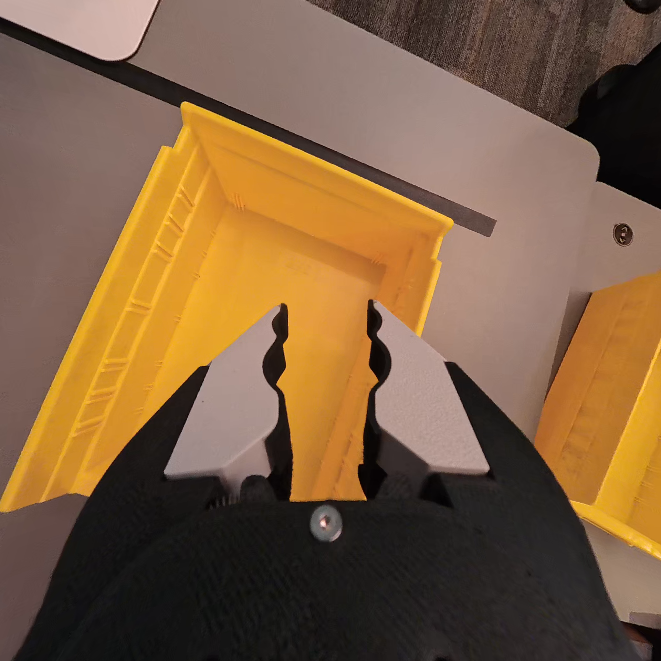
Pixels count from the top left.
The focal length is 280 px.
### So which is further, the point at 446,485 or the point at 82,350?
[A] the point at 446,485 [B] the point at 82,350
B

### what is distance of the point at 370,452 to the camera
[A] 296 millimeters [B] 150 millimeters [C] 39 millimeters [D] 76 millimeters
D

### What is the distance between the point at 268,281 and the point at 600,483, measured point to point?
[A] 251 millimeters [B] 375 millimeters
B

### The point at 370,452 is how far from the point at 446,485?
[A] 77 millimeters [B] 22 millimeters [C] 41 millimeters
B

